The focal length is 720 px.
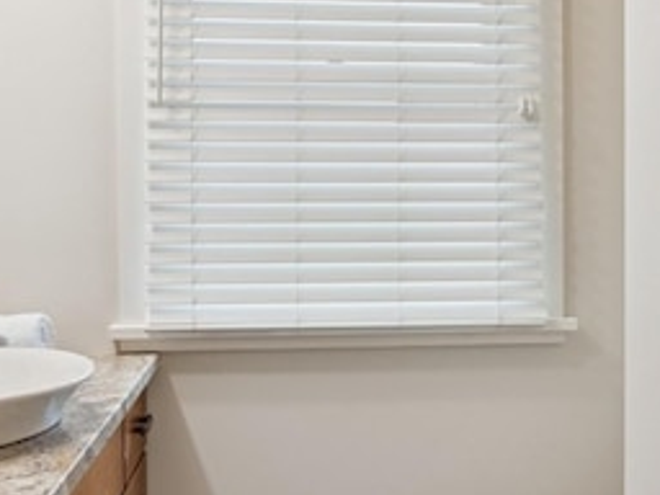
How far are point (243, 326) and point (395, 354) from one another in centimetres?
38

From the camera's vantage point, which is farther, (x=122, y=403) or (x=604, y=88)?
(x=604, y=88)

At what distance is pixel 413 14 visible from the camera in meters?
1.75

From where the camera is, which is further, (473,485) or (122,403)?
(473,485)

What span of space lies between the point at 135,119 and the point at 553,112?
3.35ft

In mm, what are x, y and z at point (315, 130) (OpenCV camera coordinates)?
(-34, -282, 1726)

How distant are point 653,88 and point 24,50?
143 centimetres

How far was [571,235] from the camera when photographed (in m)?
1.81

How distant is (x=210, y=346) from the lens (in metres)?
1.69

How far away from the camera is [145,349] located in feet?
5.52

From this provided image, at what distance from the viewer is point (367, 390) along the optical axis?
1.74m

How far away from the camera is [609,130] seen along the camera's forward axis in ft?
5.96

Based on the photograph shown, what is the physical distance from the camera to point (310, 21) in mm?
1724

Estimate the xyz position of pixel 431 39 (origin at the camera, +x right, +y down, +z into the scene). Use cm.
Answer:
(25, -51, 176)

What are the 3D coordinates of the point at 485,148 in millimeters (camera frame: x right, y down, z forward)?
(386, -246, 1776)

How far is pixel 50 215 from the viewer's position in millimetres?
1690

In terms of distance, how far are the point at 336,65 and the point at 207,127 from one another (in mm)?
344

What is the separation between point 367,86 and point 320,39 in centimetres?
16

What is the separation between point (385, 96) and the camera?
1743mm

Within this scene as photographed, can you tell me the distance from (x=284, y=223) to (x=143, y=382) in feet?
1.66
